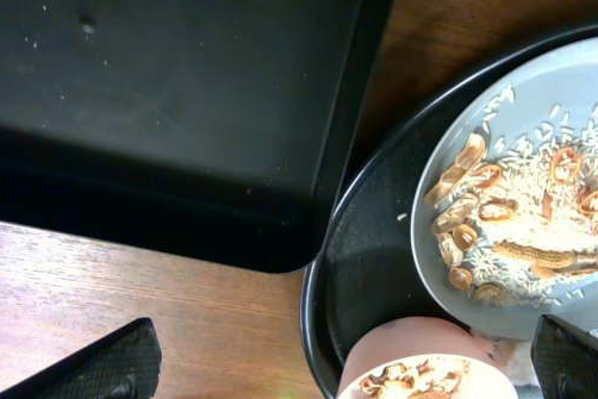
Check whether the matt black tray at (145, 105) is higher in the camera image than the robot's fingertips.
Yes.
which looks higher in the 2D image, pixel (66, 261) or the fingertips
In the 2D image, pixel (66, 261) appears higher than the fingertips.
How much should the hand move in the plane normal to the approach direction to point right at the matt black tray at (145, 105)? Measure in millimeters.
You'd move 106 millimeters to the left and 29 millimeters up.
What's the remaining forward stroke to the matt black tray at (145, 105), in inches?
Still 5.1 inches.
